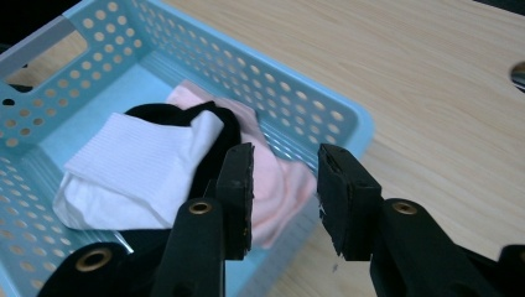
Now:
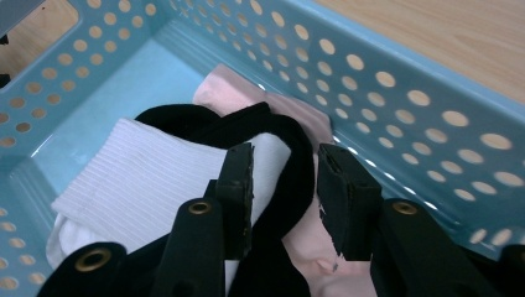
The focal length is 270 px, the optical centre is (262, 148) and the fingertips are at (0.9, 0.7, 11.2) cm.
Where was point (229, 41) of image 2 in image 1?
[192, 64]
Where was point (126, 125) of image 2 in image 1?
[118, 116]
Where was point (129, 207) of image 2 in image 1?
[119, 166]
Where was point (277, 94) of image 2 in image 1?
[222, 97]
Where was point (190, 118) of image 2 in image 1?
[162, 111]
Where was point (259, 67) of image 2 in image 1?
[210, 80]
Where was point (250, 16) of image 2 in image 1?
[201, 46]
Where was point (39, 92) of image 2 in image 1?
[53, 96]
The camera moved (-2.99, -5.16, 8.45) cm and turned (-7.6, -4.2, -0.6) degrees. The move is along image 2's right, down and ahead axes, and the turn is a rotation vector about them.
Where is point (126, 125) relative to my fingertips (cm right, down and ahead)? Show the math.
Match in image 1: (118, 116)
Lens distortion: small
Corrected for the turn = (118, 116) rotated by (7.6, 4.2, 0.6) degrees = (140, 79)
Disparity in y = 79 - 125 = -46 px
Pixels from centre = 79 - 148 = -69 px
Depth = (focal length · move down - pixels from centre · move ahead) / disparity = (270 · (-5.16) - (-69) · 8.45) / (-46) = (-1393.2 - (-583.05)) / (-46) = -810.15 / (-46) = 17.6 cm
Right of the camera = (x - centre x) · depth / focal length = (126 - 262) · 17.6 / 270 = -8.9 cm
Down from the camera = (y - centre y) · depth / focal length = (125 - 148) · 17.6 / 270 = -1.5 cm
From the fingertips = (right, down, depth) - fingertips = (-8.9, -1.5, 17.6) - (0.9, 0.7, 11.2) = (-9.8, -2.2, 6.4) cm
Would closing now pinch that exact spot? no
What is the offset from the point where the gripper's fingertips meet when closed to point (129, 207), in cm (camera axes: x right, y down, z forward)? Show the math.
Match in image 1: (119, 166)
Lens distortion: small
Corrected for the turn = (119, 166) rotated by (7.6, 4.2, 0.6) degrees = (143, 129)
Disparity in y = 129 - 207 = -78 px
Pixels from centre = 129 - 148 = -19 px
Depth = (focal length · move down - pixels from centre · move ahead) / disparity = (270 · (-5.16) - (-19) · 8.45) / (-78) = (-1393.2 - (-160.55)) / (-78) = -1232.65 / (-78) = 15.8 cm
Right of the camera = (x - centre x) · depth / focal length = (129 - 262) · 15.8 / 270 = -7.8 cm
Down from the camera = (y - centre y) · depth / focal length = (207 - 148) · 15.8 / 270 = 3.5 cm
From the fingertips = (right, down, depth) - fingertips = (-7.8, 3.5, 15.8) - (0.9, 0.7, 11.2) = (-8.7, 2.8, 4.6) cm
Would closing now pinch that exact spot? no
